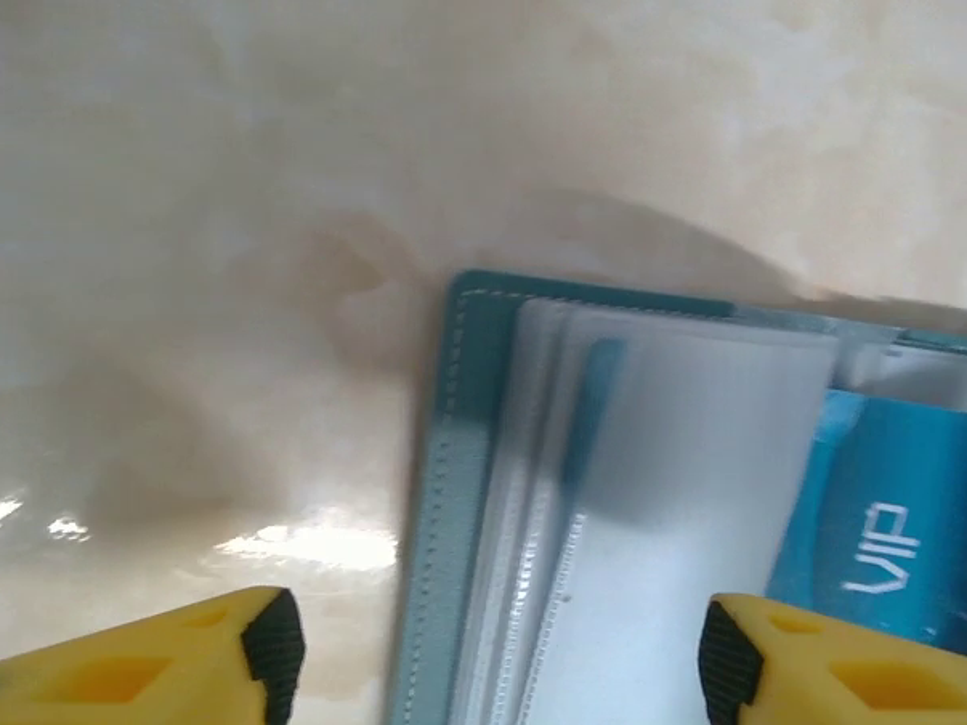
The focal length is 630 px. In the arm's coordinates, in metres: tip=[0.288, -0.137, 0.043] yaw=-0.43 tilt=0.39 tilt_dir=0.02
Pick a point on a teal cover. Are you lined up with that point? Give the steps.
Teal cover: pixel (481, 305)
Spot straight below the gripper: (447, 531)
Error right in the image ≈ 0.007 m
Error up in the image ≈ 0.043 m
Image right, in the arm's axes = (cos(yaw), sin(yaw)) = (cos(-0.43), sin(-0.43)) = (0.909, -0.417)
Image up, in the arm's axes = (-sin(yaw), cos(yaw)) = (0.417, 0.909)
Move = error right × image right + error up × image up = 0.007 × (0.909, -0.417) + 0.043 × (0.417, 0.909) = (0.024, 0.036) m
New position = tip + move = (0.288, -0.137) + (0.024, 0.036) = (0.312, -0.101) m
Distance to move = √(0.024² + 0.036²) = 0.043 m
Lined up (within 0.02 m)? 0.043 ≥ 0.02, so no
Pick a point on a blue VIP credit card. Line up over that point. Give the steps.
Blue VIP credit card: pixel (898, 544)
Spot straight below the gripper: (447, 531)
Error right in the image ≈ 0.090 m
Error up in the image ≈ -0.007 m
Image right, in the arm's axes = (cos(yaw), sin(yaw)) = (cos(-0.43), sin(-0.43)) = (0.909, -0.417)
Image up, in the arm's axes = (-sin(yaw), cos(yaw)) = (0.417, 0.909)
Move = error right × image right + error up × image up = 0.090 × (0.909, -0.417) + (-0.007) × (0.417, 0.909) = (0.079, -0.044) m
New position = tip + move = (0.288, -0.137) + (0.079, -0.044) = (0.367, -0.181) m
Distance to move = √(0.079² + (-0.044)²) = 0.090 m
Already lined up (within 0.02 m)? 0.090 ≥ 0.02, so no
